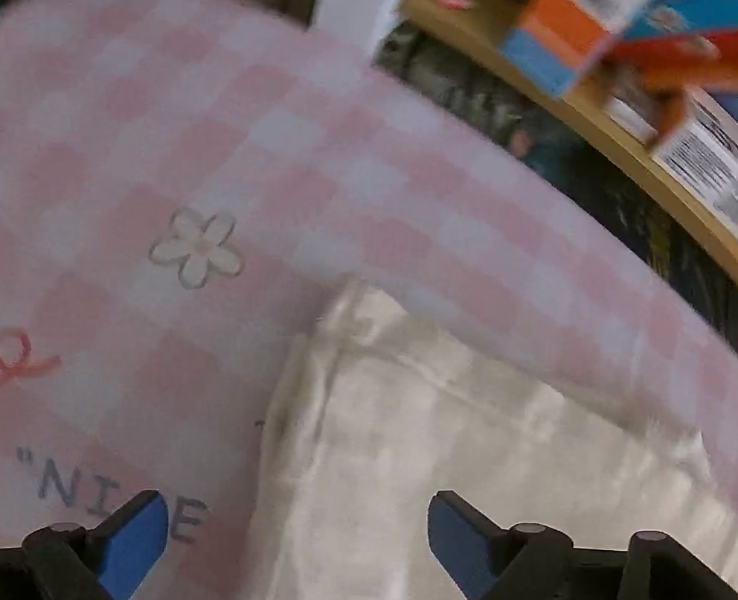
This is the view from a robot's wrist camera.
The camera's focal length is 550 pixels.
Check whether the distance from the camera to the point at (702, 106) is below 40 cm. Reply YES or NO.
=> YES.
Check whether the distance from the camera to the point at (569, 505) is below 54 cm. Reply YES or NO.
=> YES.
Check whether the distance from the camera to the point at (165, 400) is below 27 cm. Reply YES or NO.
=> YES.
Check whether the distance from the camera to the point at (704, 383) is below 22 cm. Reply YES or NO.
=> NO.
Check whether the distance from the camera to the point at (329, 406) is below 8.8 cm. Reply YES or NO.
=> NO.
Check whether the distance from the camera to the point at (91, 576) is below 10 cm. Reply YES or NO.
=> YES.
